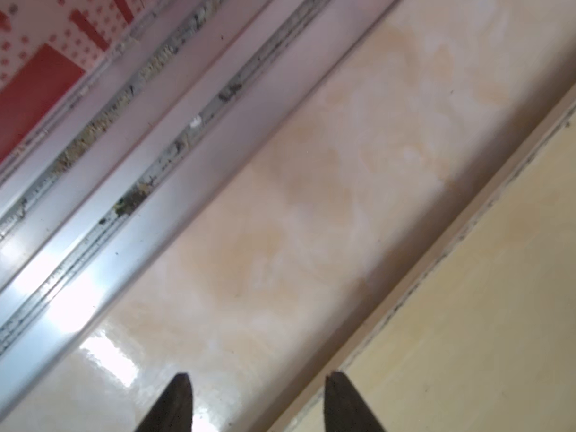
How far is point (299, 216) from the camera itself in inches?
5.41

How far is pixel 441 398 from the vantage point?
16.3cm

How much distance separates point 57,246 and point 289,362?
115 millimetres

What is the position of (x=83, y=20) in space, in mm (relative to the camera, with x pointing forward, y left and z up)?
(120, 83, 74)

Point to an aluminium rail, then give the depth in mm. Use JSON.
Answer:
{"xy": [94, 206], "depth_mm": 135}

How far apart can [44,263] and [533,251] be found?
0.226 m

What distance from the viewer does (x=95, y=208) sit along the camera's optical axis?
135 millimetres

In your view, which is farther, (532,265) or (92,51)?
(532,265)

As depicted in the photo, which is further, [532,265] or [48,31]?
[532,265]

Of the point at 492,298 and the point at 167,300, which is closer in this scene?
the point at 167,300

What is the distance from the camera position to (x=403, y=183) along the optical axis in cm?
14.6

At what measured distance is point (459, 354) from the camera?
16.1 cm

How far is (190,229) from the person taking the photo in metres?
0.127

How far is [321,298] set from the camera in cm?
14.5

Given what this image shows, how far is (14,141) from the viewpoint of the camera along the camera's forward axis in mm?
141

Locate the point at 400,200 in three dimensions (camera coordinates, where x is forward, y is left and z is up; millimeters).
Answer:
(147, -49, 7)

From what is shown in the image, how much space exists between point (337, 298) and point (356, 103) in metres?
0.079

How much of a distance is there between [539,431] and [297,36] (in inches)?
8.69
